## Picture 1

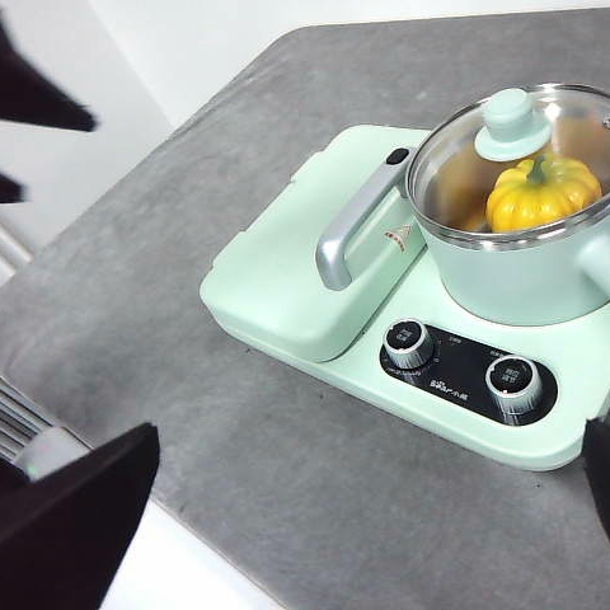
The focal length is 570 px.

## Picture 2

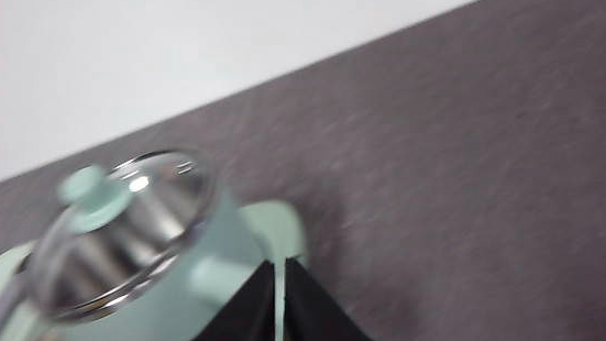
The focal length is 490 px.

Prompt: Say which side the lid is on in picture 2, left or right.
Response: Left.

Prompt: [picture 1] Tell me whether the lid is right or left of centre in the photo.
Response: Right.

